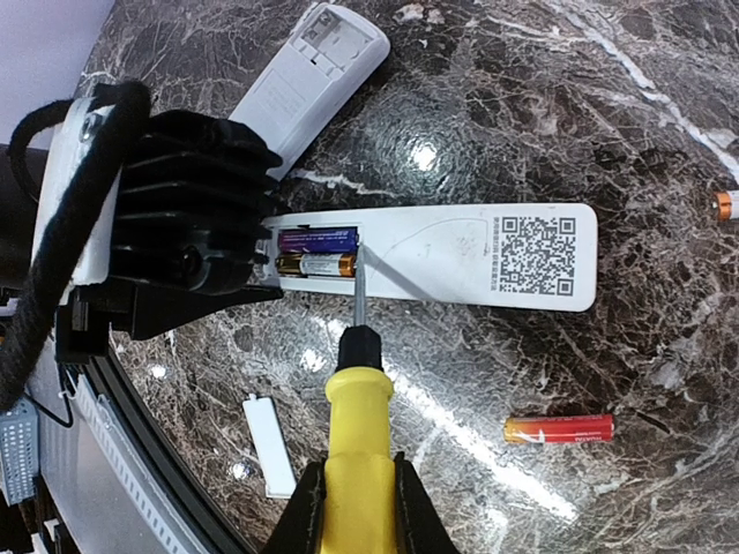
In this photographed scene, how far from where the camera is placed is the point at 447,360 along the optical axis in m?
0.161

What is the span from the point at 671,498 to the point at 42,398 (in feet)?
2.380

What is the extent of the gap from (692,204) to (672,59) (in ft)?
0.205

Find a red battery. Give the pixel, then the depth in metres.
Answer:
(560, 429), 0.128 metres

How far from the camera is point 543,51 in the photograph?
13.9 cm

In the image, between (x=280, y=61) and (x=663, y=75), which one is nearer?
(x=663, y=75)

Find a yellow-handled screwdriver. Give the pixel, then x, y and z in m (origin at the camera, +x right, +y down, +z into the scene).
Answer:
(356, 462), at (-0.001, 0.042, 0.083)

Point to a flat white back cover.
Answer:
[268, 444]

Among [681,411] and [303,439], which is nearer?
[681,411]

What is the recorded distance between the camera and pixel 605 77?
0.126 metres

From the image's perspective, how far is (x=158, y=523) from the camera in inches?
11.10

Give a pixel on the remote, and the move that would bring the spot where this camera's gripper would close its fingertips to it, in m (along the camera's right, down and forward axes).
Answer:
(462,248), offset (0.036, -0.062, 0.043)

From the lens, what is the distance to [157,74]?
289 mm

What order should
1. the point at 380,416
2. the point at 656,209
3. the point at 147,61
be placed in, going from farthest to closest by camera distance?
the point at 147,61 → the point at 656,209 → the point at 380,416

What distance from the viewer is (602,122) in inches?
5.05

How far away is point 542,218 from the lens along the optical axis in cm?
12.2

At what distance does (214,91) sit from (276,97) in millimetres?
88

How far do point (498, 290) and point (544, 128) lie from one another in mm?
71

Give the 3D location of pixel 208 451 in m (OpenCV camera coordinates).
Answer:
(-0.104, 0.120, 0.242)

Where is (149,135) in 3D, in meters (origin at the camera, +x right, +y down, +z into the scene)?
(-0.039, -0.027, 0.064)

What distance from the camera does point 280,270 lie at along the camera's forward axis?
183 millimetres
